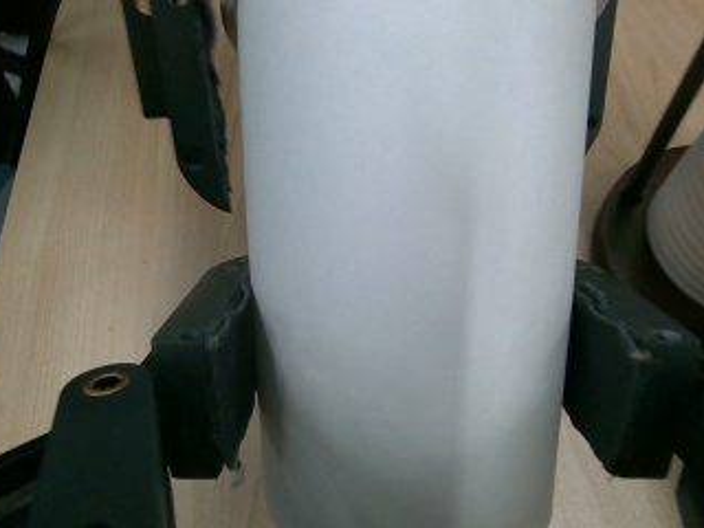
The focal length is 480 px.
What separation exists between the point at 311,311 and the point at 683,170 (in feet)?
0.536

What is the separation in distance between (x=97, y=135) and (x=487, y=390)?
27.7cm

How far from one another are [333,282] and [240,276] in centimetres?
2.6

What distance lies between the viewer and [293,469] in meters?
0.076

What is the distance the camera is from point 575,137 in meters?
0.066

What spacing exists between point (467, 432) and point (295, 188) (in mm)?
41

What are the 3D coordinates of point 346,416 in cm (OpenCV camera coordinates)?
(-0.1, 2.2, 6.8)

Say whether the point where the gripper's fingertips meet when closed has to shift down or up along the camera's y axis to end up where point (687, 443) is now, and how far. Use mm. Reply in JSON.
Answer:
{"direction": "down", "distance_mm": 17}

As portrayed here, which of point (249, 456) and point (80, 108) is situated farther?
point (80, 108)

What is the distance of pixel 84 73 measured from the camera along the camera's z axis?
0.299 meters

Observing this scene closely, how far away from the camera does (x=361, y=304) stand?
6.4 cm

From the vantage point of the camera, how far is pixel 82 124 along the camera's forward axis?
0.909 feet

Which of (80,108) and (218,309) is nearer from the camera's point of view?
(218,309)

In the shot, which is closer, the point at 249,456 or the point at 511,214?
the point at 511,214

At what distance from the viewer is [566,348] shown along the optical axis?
0.075 m

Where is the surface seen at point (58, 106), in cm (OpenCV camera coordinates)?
(-17.5, -9.4, 28.7)

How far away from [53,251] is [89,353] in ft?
0.202

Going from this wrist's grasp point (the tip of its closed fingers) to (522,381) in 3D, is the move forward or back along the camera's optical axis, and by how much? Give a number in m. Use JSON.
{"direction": "back", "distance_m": 0.045}

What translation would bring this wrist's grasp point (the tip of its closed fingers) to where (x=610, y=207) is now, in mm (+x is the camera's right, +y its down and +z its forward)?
(98, -30, 87)

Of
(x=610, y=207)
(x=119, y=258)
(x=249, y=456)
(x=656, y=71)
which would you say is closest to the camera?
(x=249, y=456)

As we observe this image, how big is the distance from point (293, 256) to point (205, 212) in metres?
0.182

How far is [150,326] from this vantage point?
0.686 ft

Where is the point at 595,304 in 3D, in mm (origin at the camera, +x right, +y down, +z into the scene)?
(37, 6, 73)

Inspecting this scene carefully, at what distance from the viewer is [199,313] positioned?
0.234 feet

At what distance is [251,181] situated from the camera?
0.074 m

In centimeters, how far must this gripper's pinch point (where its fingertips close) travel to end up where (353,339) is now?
4.8

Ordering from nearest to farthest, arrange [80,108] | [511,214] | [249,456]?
[511,214] → [249,456] → [80,108]
